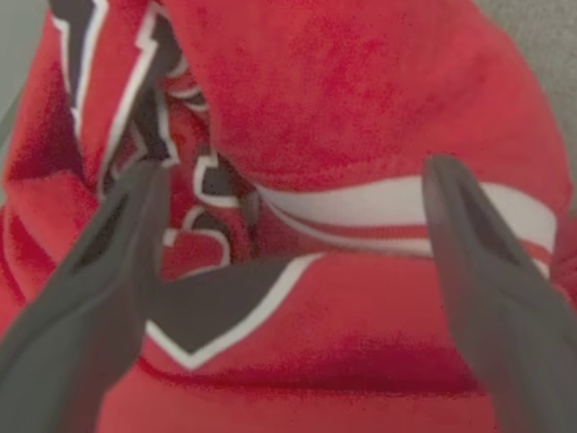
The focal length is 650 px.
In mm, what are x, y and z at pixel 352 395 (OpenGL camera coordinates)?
(12, -33, -126)

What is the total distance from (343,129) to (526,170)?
45mm

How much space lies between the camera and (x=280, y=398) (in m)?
0.12

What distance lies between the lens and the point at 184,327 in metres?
0.12

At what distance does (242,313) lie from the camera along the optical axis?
0.12 m

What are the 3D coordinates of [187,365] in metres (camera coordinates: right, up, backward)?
(-0.018, -0.026, -0.123)

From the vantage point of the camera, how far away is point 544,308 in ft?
0.24

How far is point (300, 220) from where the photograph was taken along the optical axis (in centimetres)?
14.0

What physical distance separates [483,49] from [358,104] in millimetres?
35

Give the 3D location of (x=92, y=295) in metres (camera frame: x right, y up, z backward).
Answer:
(-0.023, -0.009, -0.080)

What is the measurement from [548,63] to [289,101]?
0.342 ft

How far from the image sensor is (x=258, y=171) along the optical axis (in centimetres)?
13.7

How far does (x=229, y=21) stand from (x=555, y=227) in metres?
0.09

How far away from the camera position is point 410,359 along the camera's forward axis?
0.13 metres

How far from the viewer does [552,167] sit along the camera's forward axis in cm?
15.3

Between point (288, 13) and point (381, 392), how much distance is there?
0.08 meters

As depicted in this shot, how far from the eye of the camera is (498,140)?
0.14m
